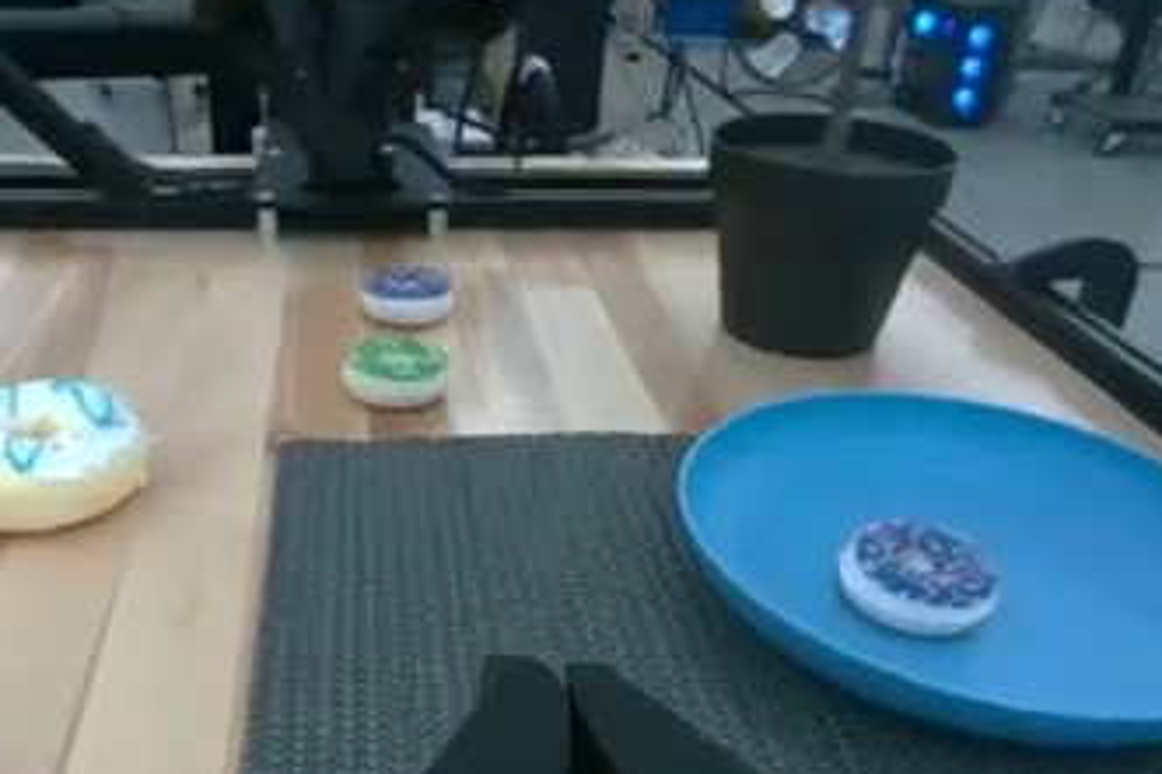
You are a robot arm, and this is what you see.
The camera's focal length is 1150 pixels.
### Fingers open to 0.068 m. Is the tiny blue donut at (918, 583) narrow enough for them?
Yes

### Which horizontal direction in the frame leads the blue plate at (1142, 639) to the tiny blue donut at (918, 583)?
Left

